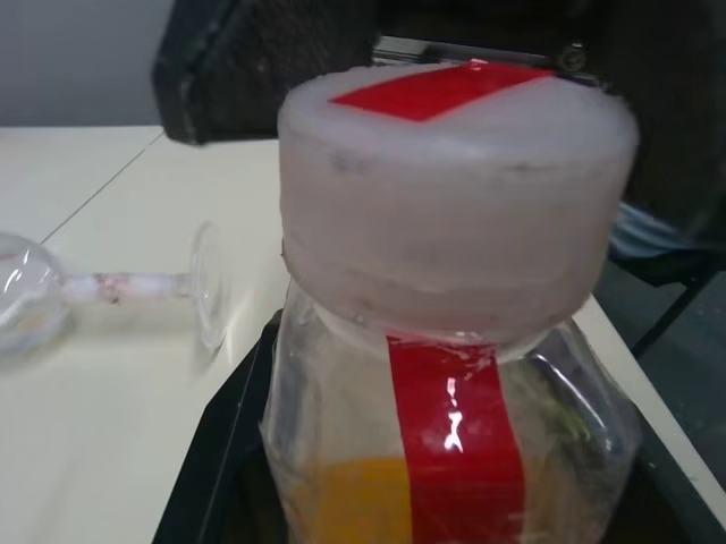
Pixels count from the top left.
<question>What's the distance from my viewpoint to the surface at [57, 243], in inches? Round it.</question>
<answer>13 inches</answer>
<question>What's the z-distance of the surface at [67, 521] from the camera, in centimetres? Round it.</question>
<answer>18 centimetres</answer>
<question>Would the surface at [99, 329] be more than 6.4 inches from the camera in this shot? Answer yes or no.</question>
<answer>Yes</answer>
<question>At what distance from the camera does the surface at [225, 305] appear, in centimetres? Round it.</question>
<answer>28 centimetres</answer>
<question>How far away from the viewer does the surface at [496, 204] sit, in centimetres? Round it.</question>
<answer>7 centimetres</answer>
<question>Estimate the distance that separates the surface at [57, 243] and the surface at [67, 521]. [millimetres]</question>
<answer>235 millimetres</answer>
